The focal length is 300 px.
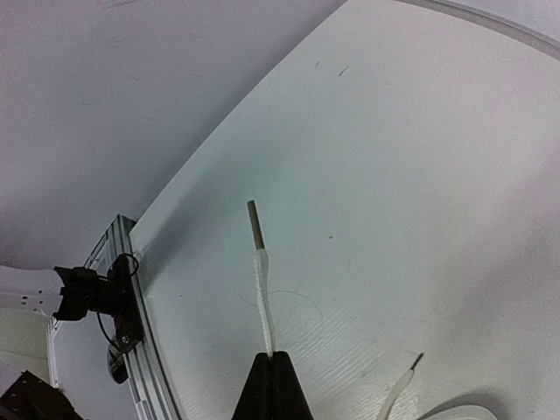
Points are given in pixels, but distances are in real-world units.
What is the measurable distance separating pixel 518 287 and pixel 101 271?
0.730m

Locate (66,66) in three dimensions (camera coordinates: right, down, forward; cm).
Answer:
(-35.0, -24.3, 38.7)

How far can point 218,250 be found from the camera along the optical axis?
1.409ft

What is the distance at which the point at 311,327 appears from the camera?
305 millimetres

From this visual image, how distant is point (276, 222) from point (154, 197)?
0.368 meters

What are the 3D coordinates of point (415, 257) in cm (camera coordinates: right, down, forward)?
(13.8, 4.6, 27.1)

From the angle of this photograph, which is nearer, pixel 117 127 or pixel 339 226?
pixel 339 226

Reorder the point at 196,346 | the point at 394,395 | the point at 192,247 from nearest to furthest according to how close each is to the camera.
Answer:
1. the point at 394,395
2. the point at 196,346
3. the point at 192,247

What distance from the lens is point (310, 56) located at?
1.581ft

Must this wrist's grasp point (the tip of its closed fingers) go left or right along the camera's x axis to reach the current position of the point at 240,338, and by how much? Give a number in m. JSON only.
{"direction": "left", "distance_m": 0.044}

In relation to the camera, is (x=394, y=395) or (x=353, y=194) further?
(x=353, y=194)

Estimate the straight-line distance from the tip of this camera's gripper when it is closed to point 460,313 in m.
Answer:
0.216

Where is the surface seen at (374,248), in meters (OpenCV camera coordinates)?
(0.104, 0.039, 0.300)

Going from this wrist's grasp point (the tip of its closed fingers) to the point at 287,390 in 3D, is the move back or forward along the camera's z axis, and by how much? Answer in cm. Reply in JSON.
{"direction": "back", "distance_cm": 2.5}

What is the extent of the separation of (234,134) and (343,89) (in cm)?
20.6

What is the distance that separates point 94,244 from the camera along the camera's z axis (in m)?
0.641

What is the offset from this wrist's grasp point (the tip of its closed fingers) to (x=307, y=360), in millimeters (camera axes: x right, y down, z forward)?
(34, 108, 199)

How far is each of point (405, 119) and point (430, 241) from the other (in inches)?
6.08

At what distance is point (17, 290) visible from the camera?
12.16 inches

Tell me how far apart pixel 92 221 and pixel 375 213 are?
594 millimetres

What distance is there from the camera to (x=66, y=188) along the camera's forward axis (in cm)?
52.2

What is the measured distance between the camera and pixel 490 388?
0.596 feet

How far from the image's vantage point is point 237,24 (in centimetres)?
47.9

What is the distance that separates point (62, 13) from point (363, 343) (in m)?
0.620

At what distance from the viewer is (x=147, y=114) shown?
51.2 centimetres

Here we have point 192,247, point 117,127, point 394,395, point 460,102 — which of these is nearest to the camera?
point 394,395

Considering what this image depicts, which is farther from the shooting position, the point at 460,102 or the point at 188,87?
the point at 188,87
